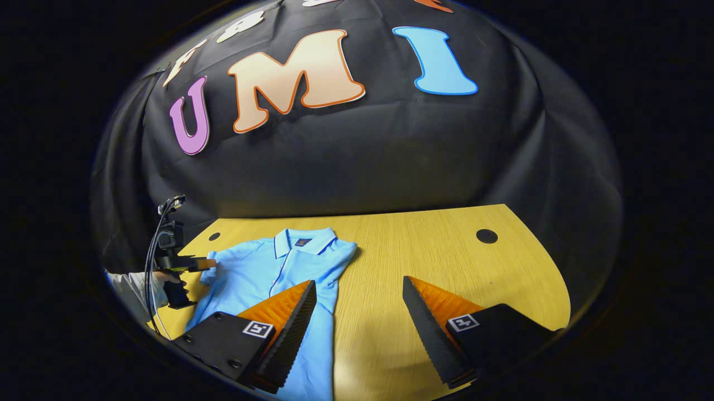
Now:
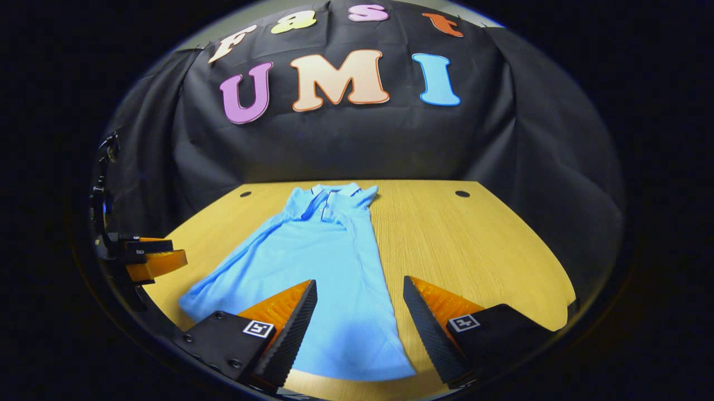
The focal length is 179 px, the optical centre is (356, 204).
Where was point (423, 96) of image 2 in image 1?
[419, 82]
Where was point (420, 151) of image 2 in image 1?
[424, 168]
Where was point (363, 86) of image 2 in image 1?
[323, 80]
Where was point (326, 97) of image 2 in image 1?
[272, 106]
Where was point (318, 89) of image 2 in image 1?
[260, 97]
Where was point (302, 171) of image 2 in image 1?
[270, 206]
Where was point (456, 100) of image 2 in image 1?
[471, 86]
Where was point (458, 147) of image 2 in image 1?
[480, 158]
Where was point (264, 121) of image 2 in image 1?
[212, 149]
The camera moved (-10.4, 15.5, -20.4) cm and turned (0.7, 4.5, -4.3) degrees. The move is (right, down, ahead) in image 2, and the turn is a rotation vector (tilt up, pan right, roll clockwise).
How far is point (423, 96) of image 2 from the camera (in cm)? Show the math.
Match in image 1: (419, 82)
Lens distortion: too large to triangulate
Estimated depth ≈ 52.5 cm
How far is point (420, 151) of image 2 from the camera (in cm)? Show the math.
Match in image 1: (424, 168)
Lens distortion: too large to triangulate
Estimated depth ≈ 65.8 cm
